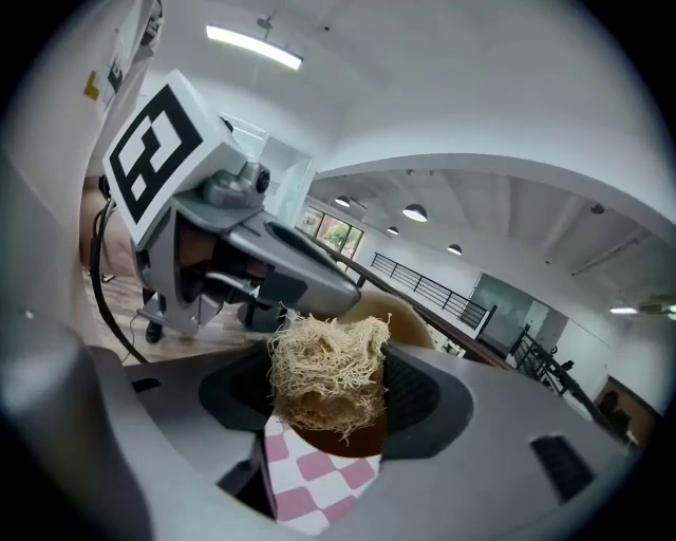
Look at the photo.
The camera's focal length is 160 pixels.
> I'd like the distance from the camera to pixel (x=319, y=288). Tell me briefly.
Estimated at 10.3 centimetres.
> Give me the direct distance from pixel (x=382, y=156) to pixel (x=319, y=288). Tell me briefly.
About 195.8 centimetres, straight-line.
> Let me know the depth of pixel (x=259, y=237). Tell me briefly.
About 9.0 centimetres from the camera.
